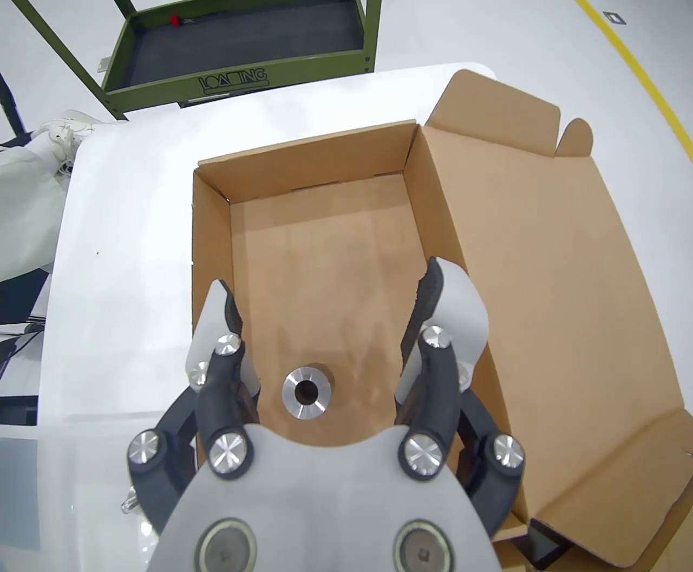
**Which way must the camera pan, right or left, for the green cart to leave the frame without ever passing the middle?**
right

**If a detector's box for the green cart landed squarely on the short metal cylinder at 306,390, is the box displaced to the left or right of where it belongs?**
right

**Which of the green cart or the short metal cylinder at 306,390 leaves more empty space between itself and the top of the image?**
the short metal cylinder

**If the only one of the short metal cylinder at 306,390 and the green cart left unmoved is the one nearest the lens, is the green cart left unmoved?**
no

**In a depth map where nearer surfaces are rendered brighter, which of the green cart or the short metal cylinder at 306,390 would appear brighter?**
the short metal cylinder

